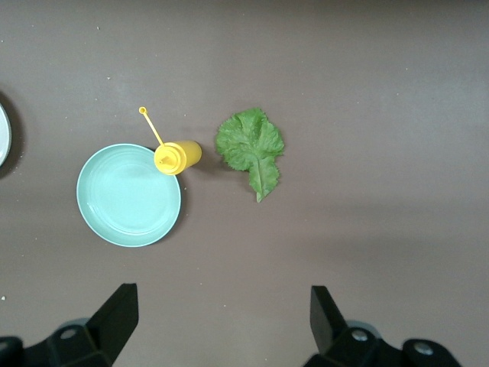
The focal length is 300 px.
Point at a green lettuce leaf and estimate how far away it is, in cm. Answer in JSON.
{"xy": [248, 141], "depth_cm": 54.3}
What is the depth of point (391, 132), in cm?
54.5
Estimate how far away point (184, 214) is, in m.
0.582
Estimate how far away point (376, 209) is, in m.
0.569
